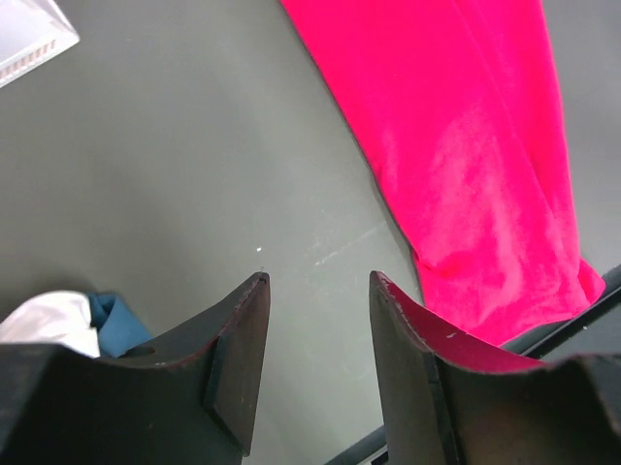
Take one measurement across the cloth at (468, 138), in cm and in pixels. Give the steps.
Actual span ≈ 18.3 cm
Edge pixels: (378, 182), (559, 95)
Apparent span = √((559 - 378)² + (182 - 95)²) = 201 px
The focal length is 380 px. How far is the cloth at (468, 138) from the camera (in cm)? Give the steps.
Depth = focal length × actual span / apparent span = 380 × 18.3 / 201 = 34.6 cm
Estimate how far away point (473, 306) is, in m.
0.372
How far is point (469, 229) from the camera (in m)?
0.362
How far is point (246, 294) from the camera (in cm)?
11.6
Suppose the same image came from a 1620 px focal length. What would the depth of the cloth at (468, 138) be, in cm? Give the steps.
Depth = focal length × actual span / apparent span = 1620 × 18.3 / 201 = 147.5 cm
